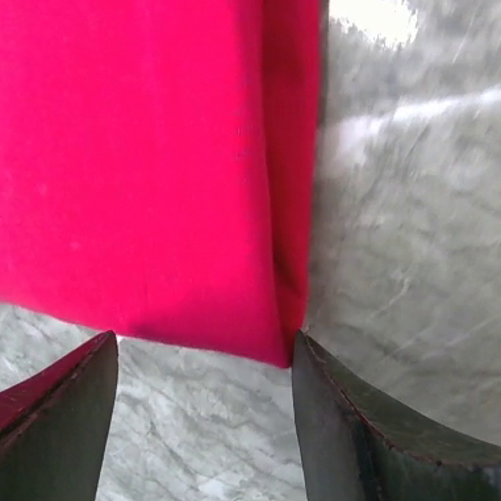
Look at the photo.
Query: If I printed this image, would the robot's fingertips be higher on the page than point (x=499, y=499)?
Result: yes
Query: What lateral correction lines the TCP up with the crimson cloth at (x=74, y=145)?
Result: 3.9cm left
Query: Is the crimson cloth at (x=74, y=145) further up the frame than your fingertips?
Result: yes
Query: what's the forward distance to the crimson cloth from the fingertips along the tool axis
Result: 5.0cm
